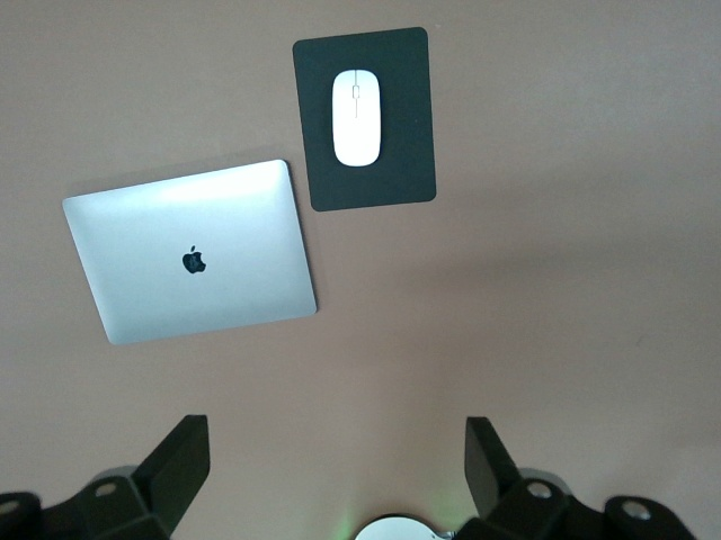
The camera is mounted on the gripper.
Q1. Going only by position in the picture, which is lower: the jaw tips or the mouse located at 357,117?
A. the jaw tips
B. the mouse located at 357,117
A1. A. the jaw tips

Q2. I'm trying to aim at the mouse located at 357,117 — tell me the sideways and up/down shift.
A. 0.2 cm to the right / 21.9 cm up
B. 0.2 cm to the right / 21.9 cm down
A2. A. 0.2 cm to the right / 21.9 cm up

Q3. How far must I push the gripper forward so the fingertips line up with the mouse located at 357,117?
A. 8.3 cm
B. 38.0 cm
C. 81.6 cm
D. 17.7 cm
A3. B. 38.0 cm

